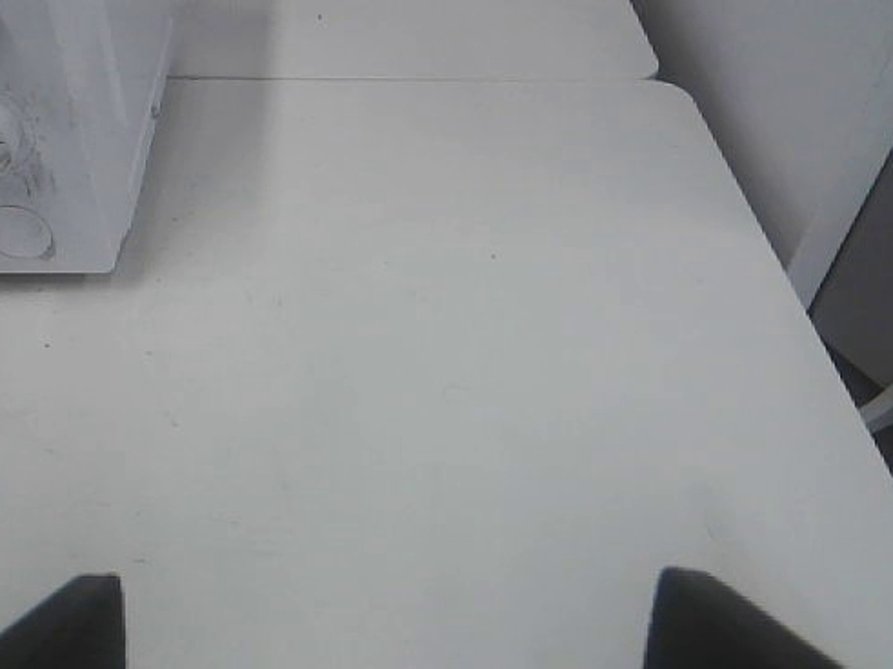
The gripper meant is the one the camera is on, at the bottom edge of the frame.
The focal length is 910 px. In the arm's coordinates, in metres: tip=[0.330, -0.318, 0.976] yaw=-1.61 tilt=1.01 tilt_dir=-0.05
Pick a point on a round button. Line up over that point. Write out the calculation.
Round button: at (17, 231)
Going straight down, the gripper lands: below the picture
Offset right in the picture ≈ -0.184 m
Offset up in the picture ≈ 0.323 m
Picture right, in the arm's axes = (cos(yaw), sin(yaw)) = (cos(-1.61), sin(-1.61)) = (-0.039, -0.999)
Picture up, in the arm's axes = (-sin(yaw), cos(yaw)) = (0.999, -0.039)
Move = offset right × picture right + offset up × picture up = -0.184 × (-0.039, -0.999) + 0.323 × (0.999, -0.039) = (0.330, 0.171) m
Target = tip + move = (0.330, -0.318) + (0.330, 0.171) = (0.660, -0.147) m
Distance to move = √(0.330² + 0.171²) = 0.372 m
Lined up before moving (within 0.02 m)? 0.372 ≥ 0.02, so no
